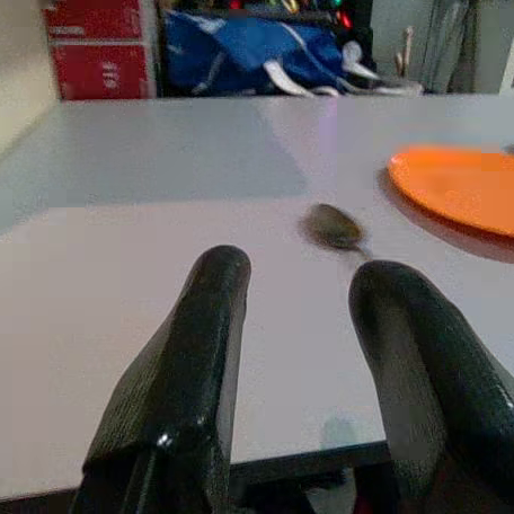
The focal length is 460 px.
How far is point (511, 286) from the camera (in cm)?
31.1
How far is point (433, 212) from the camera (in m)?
0.41
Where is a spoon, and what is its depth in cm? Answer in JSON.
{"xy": [330, 227], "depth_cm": 36.9}
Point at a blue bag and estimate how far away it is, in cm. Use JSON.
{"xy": [218, 56], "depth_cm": 84.5}
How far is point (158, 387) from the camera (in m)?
0.06
